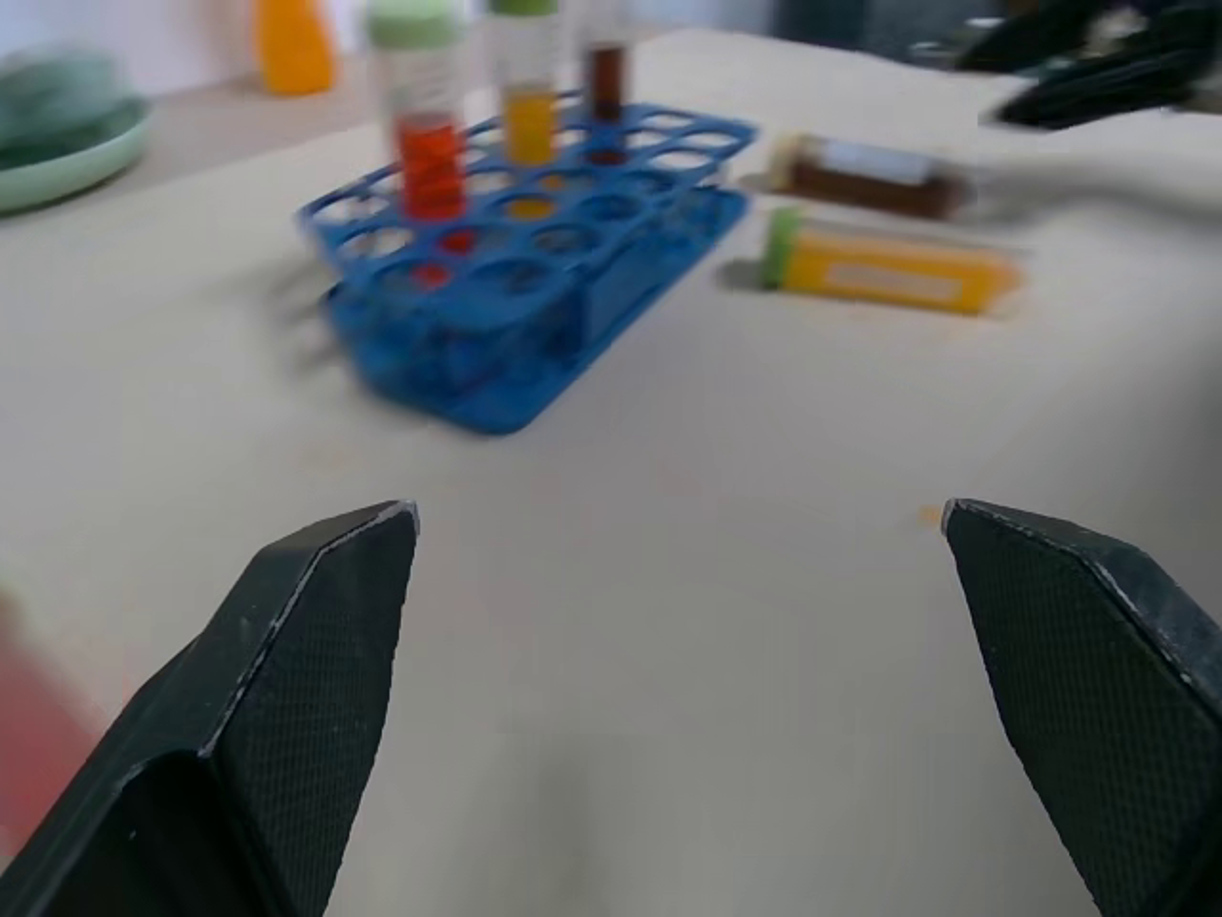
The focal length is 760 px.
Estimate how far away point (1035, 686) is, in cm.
8.1
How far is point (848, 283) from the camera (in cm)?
34.1
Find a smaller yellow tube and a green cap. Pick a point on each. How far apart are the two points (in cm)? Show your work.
Smaller yellow tube: at (825, 258), depth ≈ 33.8 cm
Green cap: at (787, 220), depth ≈ 33.9 cm
Gap across the image ≈ 2.4 cm
Depth gap = 33.9 - 33.8 = 0.1 cm
Distance = √(gap across the image² + depth gap²) = √(2.4² + 0.1²) = 2.4 cm
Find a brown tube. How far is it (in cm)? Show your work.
Position in the image: (902, 182)
Edge pixels: (771, 158), (972, 196)
Apparent span = √((972 - 771)² + (196 - 158)²) = 205 px
Physical span ≈ 11.3 cm
Depth = focal length × physical span / apparent span = 760 × 11.3 / 205 = 41.9 cm
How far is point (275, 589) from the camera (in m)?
0.069
